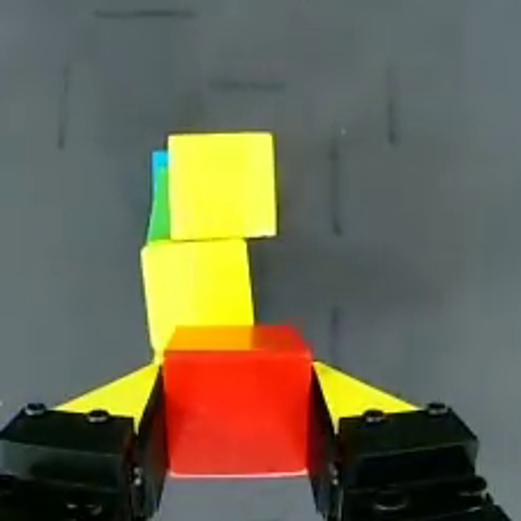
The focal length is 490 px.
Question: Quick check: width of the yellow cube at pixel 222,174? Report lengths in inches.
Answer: I'd estimate 1.1 in.

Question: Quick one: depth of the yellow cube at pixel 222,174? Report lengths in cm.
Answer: Approximately 13.7 cm.

